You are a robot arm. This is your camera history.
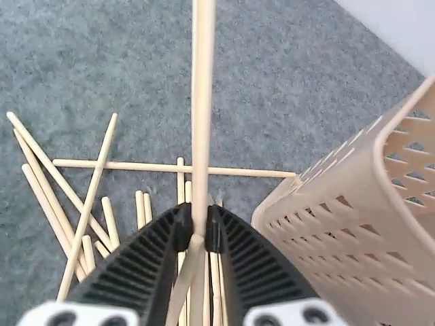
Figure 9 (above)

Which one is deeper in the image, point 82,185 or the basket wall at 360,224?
Point 82,185.
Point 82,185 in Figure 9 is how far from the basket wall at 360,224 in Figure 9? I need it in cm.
Around 19.7 centimetres, point to point.
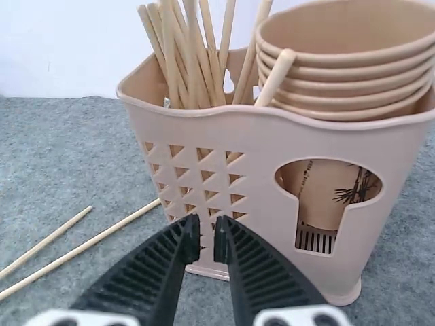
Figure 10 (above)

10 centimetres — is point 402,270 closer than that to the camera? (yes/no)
no
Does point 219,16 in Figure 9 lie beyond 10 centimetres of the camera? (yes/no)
yes
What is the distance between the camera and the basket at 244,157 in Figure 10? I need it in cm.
It's roughly 15.4 centimetres from the lens.
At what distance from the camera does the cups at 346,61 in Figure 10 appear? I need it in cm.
10.8 centimetres or so.
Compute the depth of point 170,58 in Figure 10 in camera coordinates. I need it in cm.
Looks like 18.6 centimetres.
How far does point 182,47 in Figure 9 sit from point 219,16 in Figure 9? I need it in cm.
5.6 centimetres
